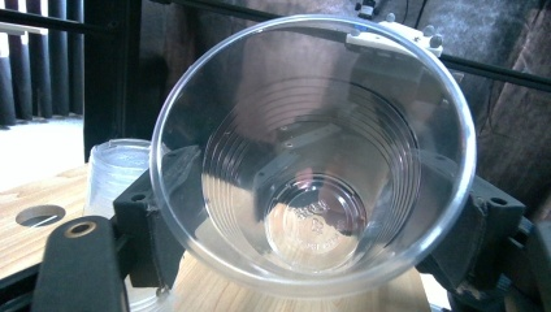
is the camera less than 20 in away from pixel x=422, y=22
no
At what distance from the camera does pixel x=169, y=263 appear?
3.2 in
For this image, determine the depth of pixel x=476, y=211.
3.0 in
